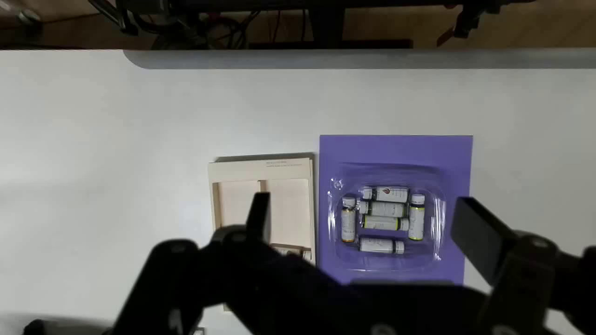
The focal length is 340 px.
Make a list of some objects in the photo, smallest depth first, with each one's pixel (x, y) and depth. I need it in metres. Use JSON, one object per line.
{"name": "small glass vial", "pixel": [400, 194], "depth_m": 0.572}
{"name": "small glass vial", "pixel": [390, 209], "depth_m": 0.574}
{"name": "small glass vial", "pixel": [416, 230], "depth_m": 0.576}
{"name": "small glass vial", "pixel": [377, 222], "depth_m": 0.584}
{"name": "small glass vial", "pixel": [348, 217], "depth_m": 0.589}
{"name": "purple sheet", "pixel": [450, 156], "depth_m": 0.591}
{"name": "small glass vial", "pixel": [366, 244], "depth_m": 0.594}
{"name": "clear plastic container", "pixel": [421, 255], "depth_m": 0.611}
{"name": "beige divided box", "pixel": [233, 184], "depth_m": 0.626}

